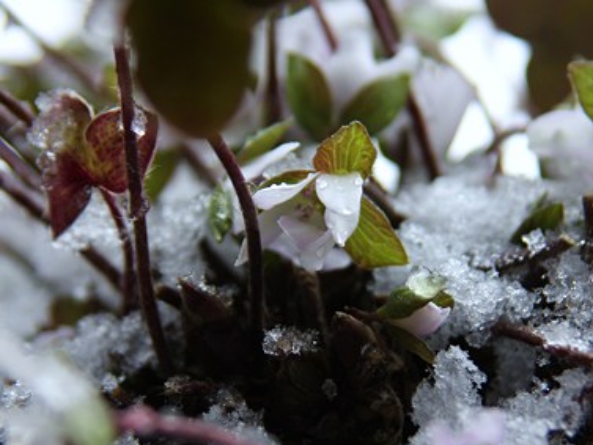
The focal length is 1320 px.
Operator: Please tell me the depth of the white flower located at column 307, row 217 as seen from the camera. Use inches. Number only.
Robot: 5.8
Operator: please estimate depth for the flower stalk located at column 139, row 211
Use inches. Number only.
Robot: 5.5
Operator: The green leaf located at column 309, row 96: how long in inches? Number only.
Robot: 0.5
